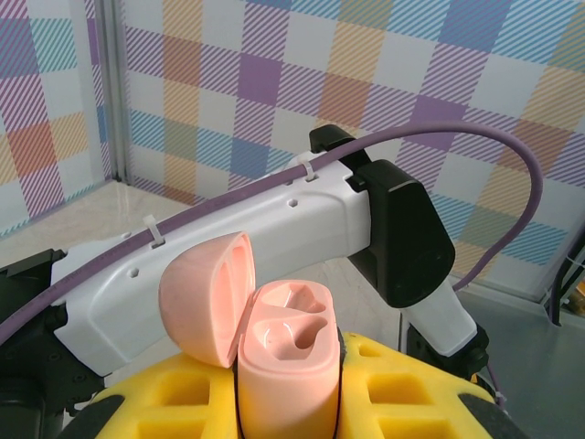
**Question:** Give the 3D distance separating the spot at pixel x=254, y=77 and the pale pink charging case at x=291, y=361.
1) 114.7 centimeters
2) 73.7 centimeters
**Answer:** 2) 73.7 centimeters

**Question:** farther from camera: the spot at pixel x=260, y=256 or the pale pink charging case at x=291, y=361?
1) the spot at pixel x=260, y=256
2) the pale pink charging case at x=291, y=361
**Answer:** 1) the spot at pixel x=260, y=256

**Question:** From this vantage point, how far off is the spot at pixel x=226, y=353?
1) 6.9 centimeters
2) 4.5 centimeters
**Answer:** 1) 6.9 centimeters

**Question:** Estimate the camera's range to the spot at pixel x=254, y=77.
1) 72.7 centimeters
2) 33.8 centimeters
**Answer:** 1) 72.7 centimeters

